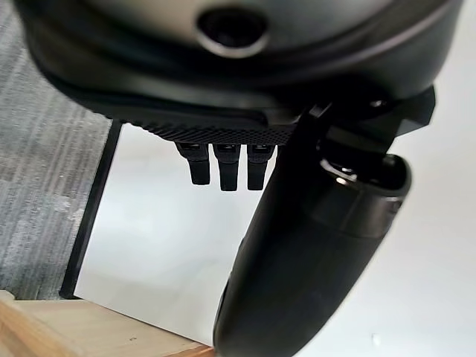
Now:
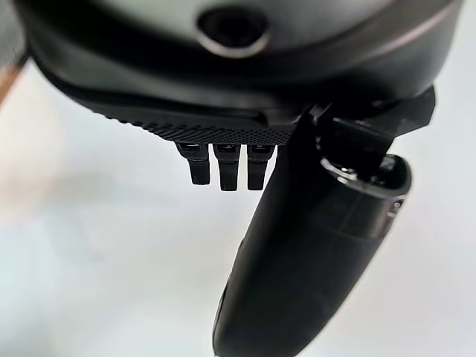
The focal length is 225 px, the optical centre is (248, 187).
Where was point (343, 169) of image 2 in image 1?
on the gripper
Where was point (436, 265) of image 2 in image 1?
out of view
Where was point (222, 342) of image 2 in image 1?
on the gripper
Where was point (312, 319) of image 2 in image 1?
on the gripper
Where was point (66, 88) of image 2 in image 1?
on the gripper
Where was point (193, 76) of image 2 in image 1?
on the gripper
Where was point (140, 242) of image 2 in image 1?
hidden
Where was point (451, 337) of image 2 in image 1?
out of view
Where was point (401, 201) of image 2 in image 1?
on the gripper
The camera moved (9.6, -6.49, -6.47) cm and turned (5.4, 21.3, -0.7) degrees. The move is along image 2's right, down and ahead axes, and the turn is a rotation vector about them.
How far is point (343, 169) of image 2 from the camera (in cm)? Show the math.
Match in image 1: it moves with the camera, so can't triangulate
Estimated depth ≈ 5.8 cm
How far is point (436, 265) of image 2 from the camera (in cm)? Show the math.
Match in image 1: out of view, so can't triangulate
Estimated depth ≈ 27.9 cm
